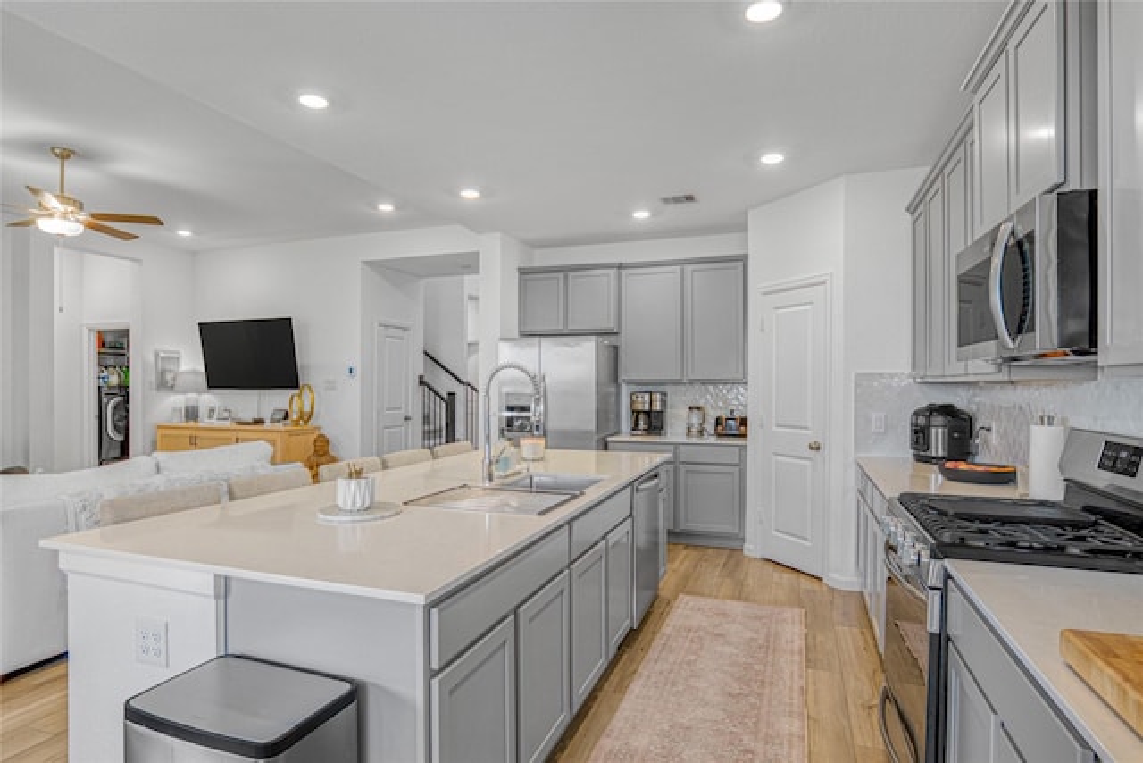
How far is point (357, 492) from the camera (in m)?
2.035
